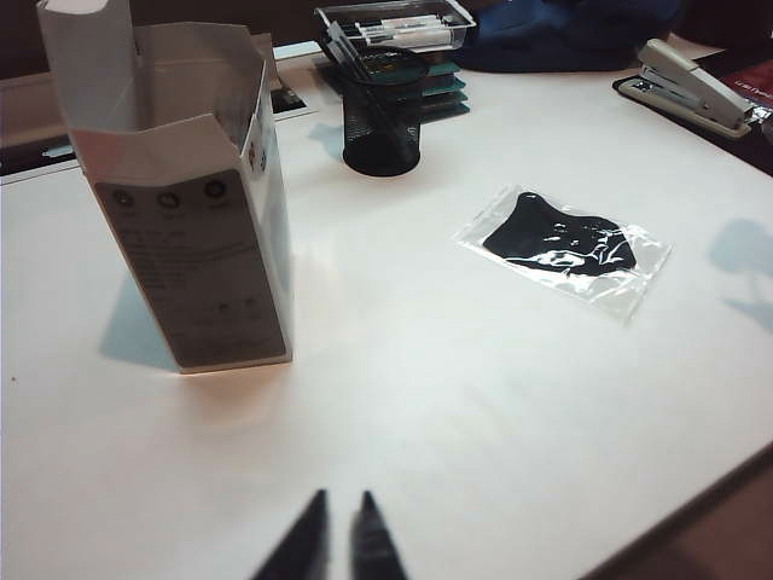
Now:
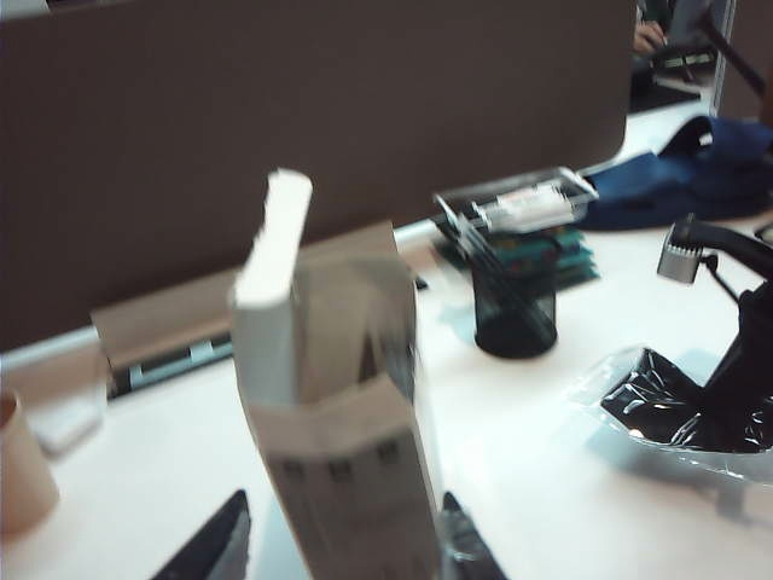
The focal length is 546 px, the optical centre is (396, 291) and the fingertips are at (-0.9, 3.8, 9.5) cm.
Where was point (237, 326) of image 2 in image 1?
[53, 36]
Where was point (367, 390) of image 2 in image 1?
[192, 124]
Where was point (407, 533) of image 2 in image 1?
[240, 273]
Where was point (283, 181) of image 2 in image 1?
out of view
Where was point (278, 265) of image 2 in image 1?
out of view
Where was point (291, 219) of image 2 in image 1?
out of view
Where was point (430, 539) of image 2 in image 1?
[263, 280]
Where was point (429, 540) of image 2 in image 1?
[262, 281]
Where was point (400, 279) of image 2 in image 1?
[251, 55]
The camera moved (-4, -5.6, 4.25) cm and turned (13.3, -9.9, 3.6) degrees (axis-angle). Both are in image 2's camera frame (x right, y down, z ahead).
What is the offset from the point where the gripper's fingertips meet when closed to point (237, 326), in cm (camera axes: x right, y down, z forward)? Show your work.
Same point in image 1: (53, 36)
Lens distortion: small
Without the rotation = (53, 36) rotated by (-13.3, 9.9, -3.6) degrees = (181, 208)
Shift in y = 208 - 326 = -118 px
Pixels from centre = 208 - 291 = -83 px
Depth = (focal length × move down - pixels from centre × move ahead) / shift = (546 × (-5.6) - (-83) × 4.25) / (-118) = (-3057.6 - (-352.75)) / (-118) = -2704.85 / (-118) = 22.9 cm
Right of the camera = (x - centre x) × depth / focal length = (237 - 396) × 22.9 / 546 = -6.7 cm
Down from the camera = (y - centre y) × depth / focal length = (326 - 291) × 22.9 / 546 = 1.5 cm
From the fingertips = (right, down, depth) - fingertips = (-6.7, 1.5, 22.9) - (-0.9, 3.8, 9.5) = (-5.8, -2.3, 13.4) cm
Would the fingertips close on that exact spot? no
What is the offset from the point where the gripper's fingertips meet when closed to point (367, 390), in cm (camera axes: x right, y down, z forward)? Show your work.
Same point in image 1: (192, 124)
Lens distortion: small
Without the rotation = (192, 124) rotated by (-13.3, 9.9, -3.6) degrees = (295, 269)
Shift in y = 269 - 390 = -121 px
Pixels from centre = 269 - 291 = -22 px
Depth = (focal length × move down - pixels from centre × move ahead) / shift = (546 × (-5.6) - (-22) × 4.25) / (-121) = (-3057.6 - (-93.5)) / (-121) = -2964.1 / (-121) = 24.5 cm
Right of the camera = (x - centre x) × depth / focal length = (367 - 396) × 24.5 / 546 = -1.3 cm
Down from the camera = (y - centre y) × depth / focal length = (390 - 291) × 24.5 / 546 = 4.4 cm
From the fingertips = (right, down, depth) - fingertips = (-1.3, 4.4, 24.5) - (-0.9, 3.8, 9.5) = (-0.4, 0.6, 15.0) cm
Would the fingertips close on that exact spot? no
